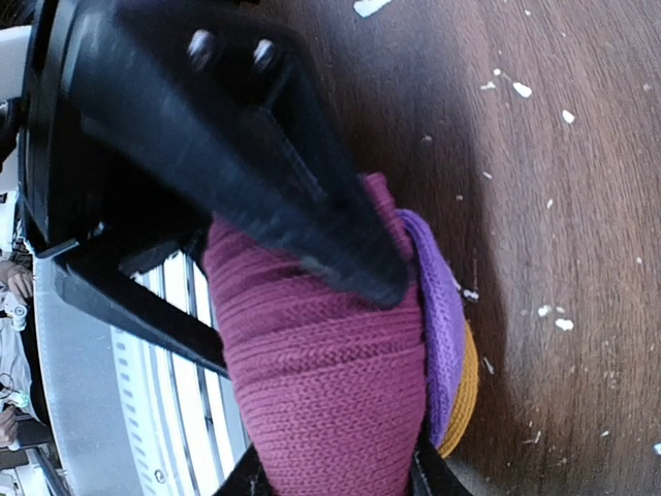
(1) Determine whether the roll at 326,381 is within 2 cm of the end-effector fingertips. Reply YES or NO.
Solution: NO
